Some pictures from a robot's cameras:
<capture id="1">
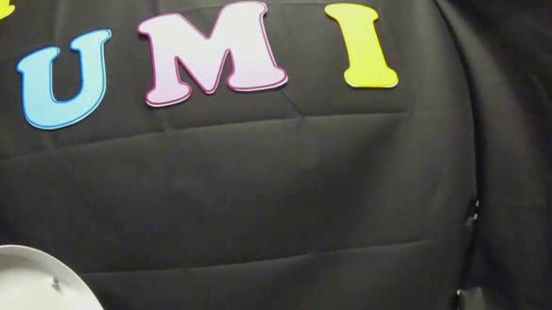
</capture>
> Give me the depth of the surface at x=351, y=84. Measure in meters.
0.753 meters
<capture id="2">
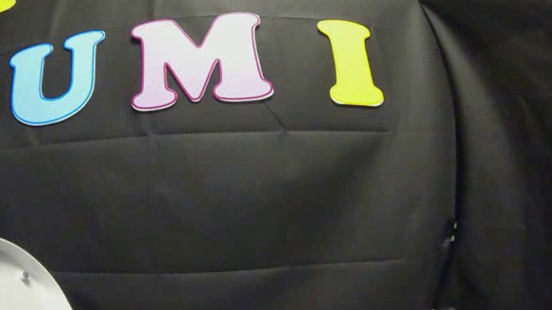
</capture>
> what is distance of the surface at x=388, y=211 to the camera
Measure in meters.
0.761 meters
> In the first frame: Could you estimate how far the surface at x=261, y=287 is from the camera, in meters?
0.684 meters
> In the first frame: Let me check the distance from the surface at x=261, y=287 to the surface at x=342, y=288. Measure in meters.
0.211 meters
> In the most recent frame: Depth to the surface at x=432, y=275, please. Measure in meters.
0.769 meters
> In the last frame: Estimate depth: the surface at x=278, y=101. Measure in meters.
0.745 meters
